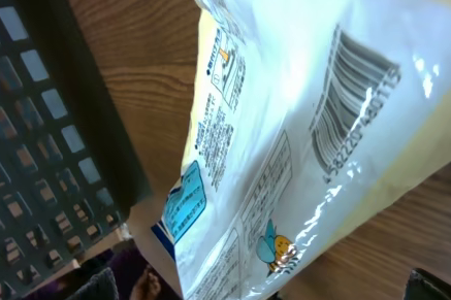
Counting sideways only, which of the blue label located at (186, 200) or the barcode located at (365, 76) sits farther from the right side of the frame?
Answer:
the blue label
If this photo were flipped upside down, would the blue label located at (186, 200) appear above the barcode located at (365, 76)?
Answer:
yes
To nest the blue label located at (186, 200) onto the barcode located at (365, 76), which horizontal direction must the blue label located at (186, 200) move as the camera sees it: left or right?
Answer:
right
